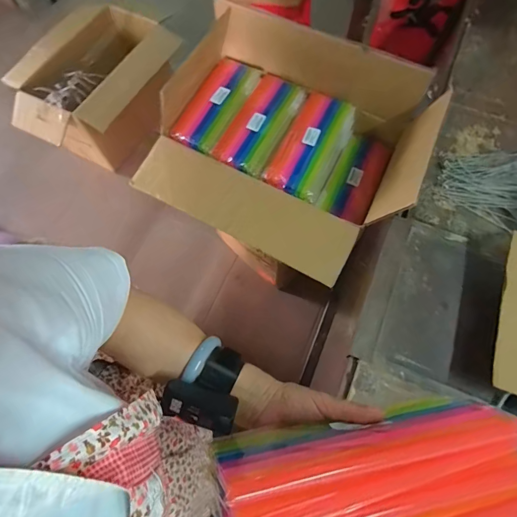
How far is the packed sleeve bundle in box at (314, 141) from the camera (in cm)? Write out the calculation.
Opposite edges: (337, 99), (286, 193)
Physical size ~ 25.7 cm
Size in pixels = sqrt((337 - 286)**2 + (193 - 99)**2) = 107 px
Focal length ~ 340 px
Depth = focal length * physical size / size in pixels = 340 * 25.7 / 107 = 81.7 cm
